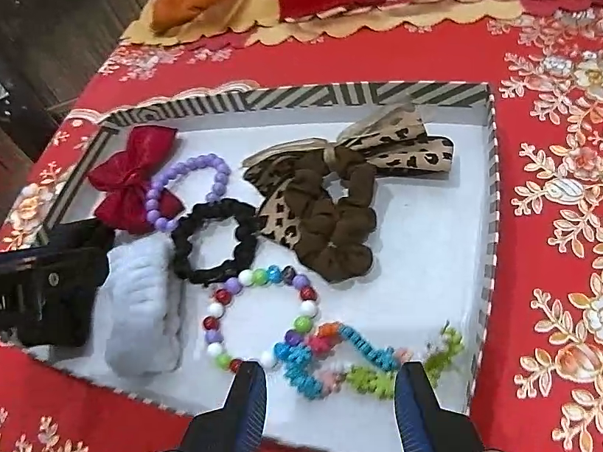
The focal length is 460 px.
Input: Is the brown leopard scrunchie at (332,231) positioned on the right or on the left of the black scrunchie at (226,208), as seen in the image?
Output: Right
Input: Considering the gripper fingers open to 6.1 centimeters, is the brown leopard scrunchie at (332,231) too wide to fit between them? Return a boolean.
Output: False
